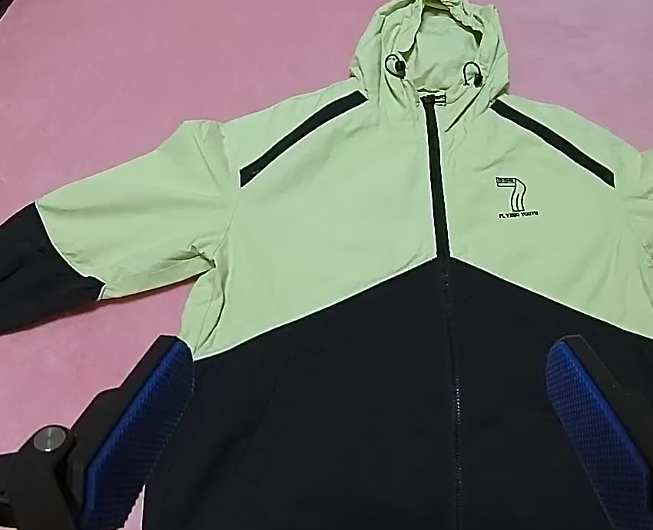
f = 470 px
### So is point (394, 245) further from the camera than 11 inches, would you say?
Yes.

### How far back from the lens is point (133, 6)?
799 millimetres.

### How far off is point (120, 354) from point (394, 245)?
326 millimetres.

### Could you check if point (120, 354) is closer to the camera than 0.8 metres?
Yes.

